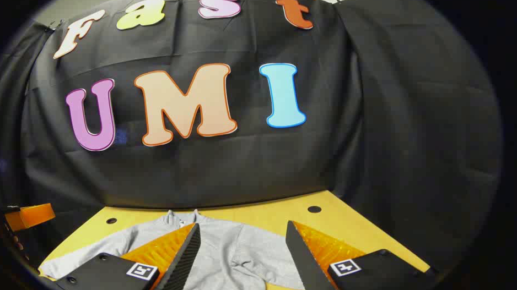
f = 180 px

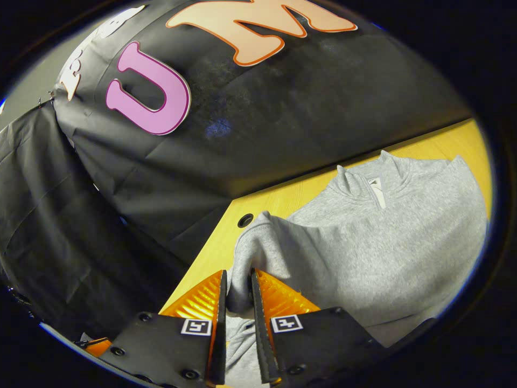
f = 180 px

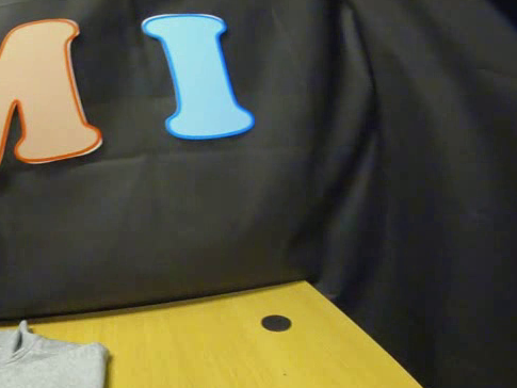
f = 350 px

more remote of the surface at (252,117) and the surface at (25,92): The surface at (252,117).
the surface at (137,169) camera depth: 57.3 cm.
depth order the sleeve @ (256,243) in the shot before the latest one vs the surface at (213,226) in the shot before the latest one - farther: The surface at (213,226) in the shot before the latest one.
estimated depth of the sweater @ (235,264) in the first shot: 34.7 cm.
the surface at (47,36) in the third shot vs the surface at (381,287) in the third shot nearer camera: The surface at (47,36) in the third shot.
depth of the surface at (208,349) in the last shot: 47.8 cm.
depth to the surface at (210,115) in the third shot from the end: 62.8 cm.
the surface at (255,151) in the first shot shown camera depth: 68.6 cm.
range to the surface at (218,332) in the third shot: 52.8 cm.
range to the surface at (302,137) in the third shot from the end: 74.1 cm.
